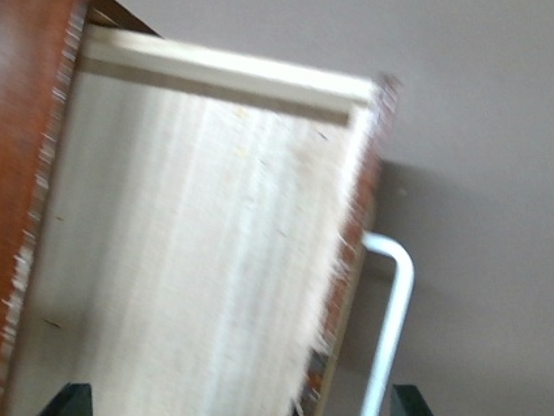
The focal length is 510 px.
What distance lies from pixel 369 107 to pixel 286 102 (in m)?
0.066

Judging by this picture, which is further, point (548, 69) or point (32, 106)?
point (548, 69)

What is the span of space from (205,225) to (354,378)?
0.644ft

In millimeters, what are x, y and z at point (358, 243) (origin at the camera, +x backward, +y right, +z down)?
(-252, 41, 18)

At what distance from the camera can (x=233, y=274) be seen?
32.9 centimetres

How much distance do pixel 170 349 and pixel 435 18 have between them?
33.4 centimetres

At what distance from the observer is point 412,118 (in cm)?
42.2

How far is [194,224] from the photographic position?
333 millimetres

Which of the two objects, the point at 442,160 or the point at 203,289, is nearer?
the point at 203,289

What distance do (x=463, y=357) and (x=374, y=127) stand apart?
0.247 m

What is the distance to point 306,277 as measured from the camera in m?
0.321

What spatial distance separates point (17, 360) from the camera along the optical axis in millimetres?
274

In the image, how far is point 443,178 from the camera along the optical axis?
41.4 cm

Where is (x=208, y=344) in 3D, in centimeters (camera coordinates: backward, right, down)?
(-33.1, -4.5, 8.9)

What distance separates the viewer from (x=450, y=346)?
1.342ft

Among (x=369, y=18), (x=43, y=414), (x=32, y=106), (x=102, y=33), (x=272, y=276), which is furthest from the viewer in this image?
(x=369, y=18)

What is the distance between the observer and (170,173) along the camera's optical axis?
1.102 feet

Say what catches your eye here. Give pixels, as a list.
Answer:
- handle (384,372)
